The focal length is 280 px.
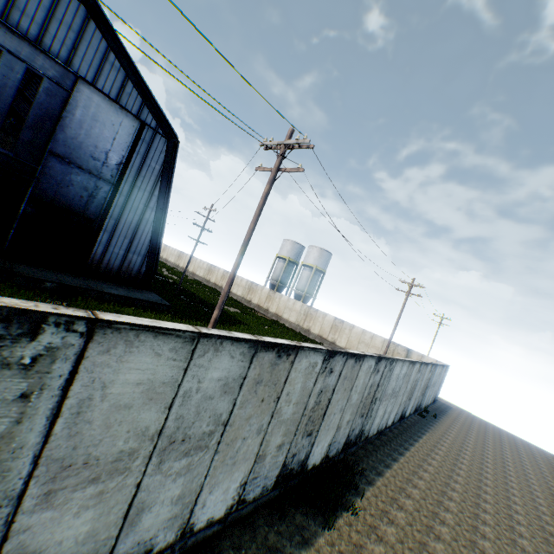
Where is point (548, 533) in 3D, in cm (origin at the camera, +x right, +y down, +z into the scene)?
(993, 940, 1014)

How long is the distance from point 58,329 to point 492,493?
16615mm

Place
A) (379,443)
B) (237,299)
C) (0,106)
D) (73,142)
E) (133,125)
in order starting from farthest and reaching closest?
(237,299) > (133,125) > (73,142) > (0,106) > (379,443)

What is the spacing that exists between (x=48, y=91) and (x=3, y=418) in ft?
61.6

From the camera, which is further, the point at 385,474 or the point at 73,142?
the point at 73,142

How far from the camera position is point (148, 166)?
61.9 feet

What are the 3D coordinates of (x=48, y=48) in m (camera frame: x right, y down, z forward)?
(-11.57, -11.57, 14.05)

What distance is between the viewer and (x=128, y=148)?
698 inches

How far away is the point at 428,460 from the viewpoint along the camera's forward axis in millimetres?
12266

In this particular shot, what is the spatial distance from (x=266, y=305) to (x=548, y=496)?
30445 mm

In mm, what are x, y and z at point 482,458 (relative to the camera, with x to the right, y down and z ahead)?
(11579, 10214, 15602)

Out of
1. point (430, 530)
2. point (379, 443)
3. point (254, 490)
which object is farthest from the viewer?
point (379, 443)

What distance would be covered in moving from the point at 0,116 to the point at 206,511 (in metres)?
19.0

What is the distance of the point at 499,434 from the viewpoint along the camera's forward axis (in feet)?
77.6

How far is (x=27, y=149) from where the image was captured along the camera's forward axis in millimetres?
14359

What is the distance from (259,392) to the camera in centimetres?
482

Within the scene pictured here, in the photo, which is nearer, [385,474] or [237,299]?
[385,474]

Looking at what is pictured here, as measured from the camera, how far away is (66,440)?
8.88ft

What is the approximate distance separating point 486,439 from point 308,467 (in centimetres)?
2035

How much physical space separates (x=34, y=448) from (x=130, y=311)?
45.4 feet

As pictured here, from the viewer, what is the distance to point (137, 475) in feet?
11.3

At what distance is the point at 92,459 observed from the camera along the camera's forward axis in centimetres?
295

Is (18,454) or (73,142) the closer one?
(18,454)
